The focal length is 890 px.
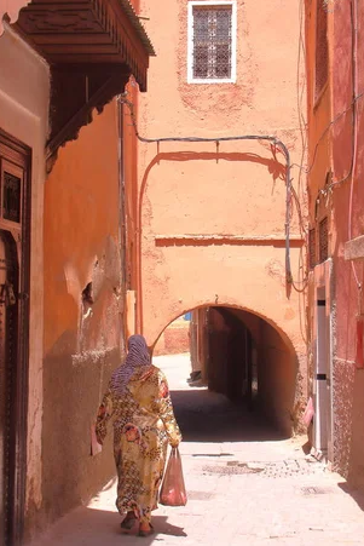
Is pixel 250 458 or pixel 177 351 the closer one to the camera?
pixel 250 458

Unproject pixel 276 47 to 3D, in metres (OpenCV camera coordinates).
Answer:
(1.43, -3.40, 13.47)

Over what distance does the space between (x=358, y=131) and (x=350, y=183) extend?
0.65 metres

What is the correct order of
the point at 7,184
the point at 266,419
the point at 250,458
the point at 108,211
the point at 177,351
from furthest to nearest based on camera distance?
the point at 177,351 > the point at 266,419 > the point at 250,458 > the point at 108,211 > the point at 7,184

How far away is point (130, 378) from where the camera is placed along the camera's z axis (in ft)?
24.0

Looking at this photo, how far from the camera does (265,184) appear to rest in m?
13.4

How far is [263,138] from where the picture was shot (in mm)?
13395

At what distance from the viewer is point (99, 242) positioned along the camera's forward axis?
364 inches

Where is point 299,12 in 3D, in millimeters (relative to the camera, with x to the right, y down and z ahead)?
(1780, -3948, 13520)

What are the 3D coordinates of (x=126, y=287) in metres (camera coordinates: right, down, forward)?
(-0.71, 0.19, 11.38)

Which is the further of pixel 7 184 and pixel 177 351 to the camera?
pixel 177 351

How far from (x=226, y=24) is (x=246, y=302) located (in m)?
4.24

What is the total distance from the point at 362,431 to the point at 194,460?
3.88 meters

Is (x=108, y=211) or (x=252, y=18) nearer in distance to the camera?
(x=108, y=211)

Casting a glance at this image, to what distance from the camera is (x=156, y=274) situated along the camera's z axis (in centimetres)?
1342

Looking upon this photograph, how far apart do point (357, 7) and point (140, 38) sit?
3.50 meters

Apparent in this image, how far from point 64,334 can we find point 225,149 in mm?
6488

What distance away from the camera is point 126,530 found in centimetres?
731

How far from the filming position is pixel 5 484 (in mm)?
6236

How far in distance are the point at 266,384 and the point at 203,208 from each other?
4.84m

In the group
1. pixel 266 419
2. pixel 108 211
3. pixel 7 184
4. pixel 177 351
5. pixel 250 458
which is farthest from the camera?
pixel 177 351

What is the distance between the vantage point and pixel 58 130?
7.07 metres

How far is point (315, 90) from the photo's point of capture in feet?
41.9
